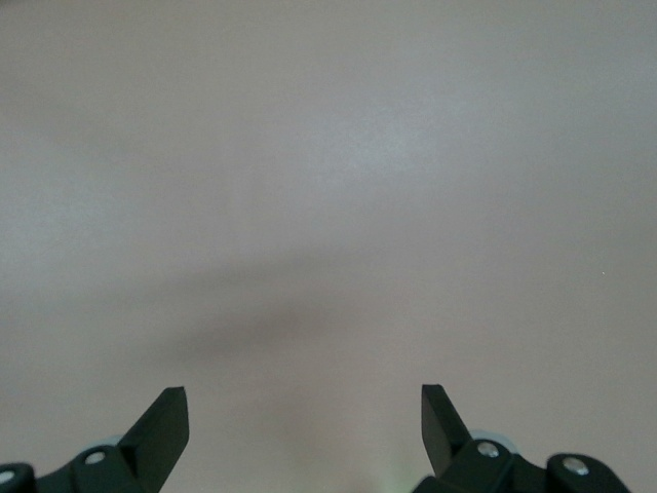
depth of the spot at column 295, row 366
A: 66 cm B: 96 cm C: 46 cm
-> A
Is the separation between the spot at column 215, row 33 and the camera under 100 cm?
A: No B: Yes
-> B
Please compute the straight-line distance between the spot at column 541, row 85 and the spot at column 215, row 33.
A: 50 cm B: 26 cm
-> A
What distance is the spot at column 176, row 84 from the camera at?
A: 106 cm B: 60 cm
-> B
